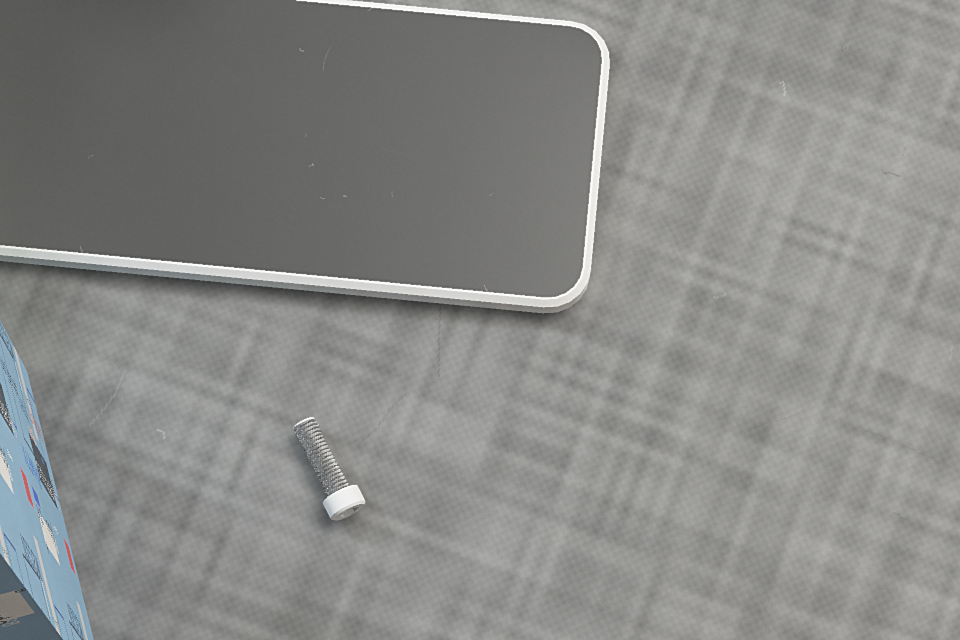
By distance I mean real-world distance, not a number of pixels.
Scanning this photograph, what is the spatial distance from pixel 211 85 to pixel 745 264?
14.0cm

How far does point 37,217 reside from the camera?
700 millimetres

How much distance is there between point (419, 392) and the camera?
697 millimetres

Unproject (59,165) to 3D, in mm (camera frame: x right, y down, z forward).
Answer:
(-103, -38, 704)

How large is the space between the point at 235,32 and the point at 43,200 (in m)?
0.064

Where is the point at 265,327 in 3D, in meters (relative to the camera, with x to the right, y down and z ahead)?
(-0.053, 0.002, 0.701)

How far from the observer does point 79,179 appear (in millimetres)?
703

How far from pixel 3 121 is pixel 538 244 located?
13.6cm

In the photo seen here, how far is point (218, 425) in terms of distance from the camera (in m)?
0.694

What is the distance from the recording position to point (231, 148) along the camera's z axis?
2.315 feet

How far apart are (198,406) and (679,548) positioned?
0.121 metres

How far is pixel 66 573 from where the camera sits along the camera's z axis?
0.650 meters

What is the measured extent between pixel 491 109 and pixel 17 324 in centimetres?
12.8

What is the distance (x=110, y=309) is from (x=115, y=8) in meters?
0.077

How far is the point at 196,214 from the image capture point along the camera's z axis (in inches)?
27.59

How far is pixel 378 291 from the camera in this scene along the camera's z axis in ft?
2.287

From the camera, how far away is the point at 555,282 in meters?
0.696

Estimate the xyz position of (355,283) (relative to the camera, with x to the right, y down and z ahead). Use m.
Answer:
(-0.030, -0.009, 0.696)
